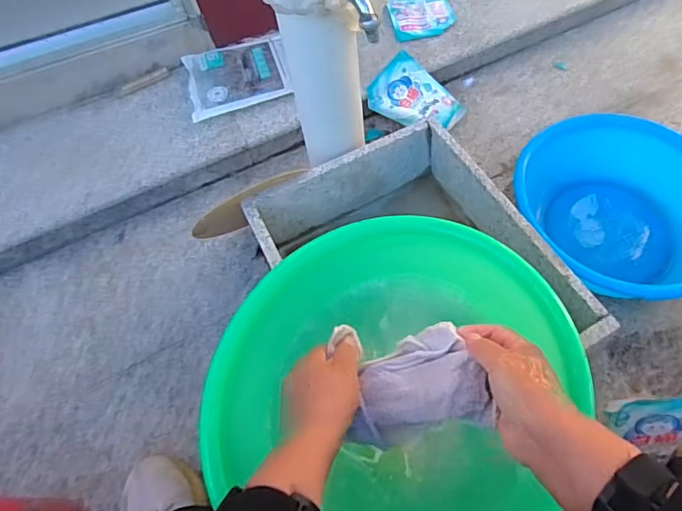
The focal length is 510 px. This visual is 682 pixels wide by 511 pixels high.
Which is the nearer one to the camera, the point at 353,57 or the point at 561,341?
the point at 561,341

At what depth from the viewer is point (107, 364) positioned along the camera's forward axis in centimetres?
92.8

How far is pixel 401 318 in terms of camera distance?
653mm

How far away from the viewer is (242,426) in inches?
22.49

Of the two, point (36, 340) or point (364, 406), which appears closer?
point (364, 406)

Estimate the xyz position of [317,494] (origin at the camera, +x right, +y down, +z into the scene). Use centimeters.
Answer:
(-1.2, 17.2, 41.0)

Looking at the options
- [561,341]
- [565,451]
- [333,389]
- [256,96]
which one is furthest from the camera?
[256,96]

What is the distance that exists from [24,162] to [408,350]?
35.98 inches

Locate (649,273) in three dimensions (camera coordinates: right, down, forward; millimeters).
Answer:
(550, 36, 832)

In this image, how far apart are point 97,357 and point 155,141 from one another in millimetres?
410

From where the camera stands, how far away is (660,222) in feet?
2.85

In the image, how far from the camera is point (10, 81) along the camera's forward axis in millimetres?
1086

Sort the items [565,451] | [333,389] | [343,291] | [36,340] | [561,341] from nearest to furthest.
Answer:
[565,451] < [333,389] < [561,341] < [343,291] < [36,340]

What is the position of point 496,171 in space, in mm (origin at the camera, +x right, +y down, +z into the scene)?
(335, -178, 1027)

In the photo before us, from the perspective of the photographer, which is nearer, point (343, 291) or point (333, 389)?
point (333, 389)

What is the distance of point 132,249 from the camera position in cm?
103.9

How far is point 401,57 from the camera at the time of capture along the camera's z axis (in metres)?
1.06

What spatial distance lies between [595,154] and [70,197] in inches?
39.23

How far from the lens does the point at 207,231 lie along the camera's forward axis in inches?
34.42

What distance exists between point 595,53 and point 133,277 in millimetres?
1162

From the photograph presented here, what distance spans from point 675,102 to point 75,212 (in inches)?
50.14

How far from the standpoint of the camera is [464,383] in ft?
1.49

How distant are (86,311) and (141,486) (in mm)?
337
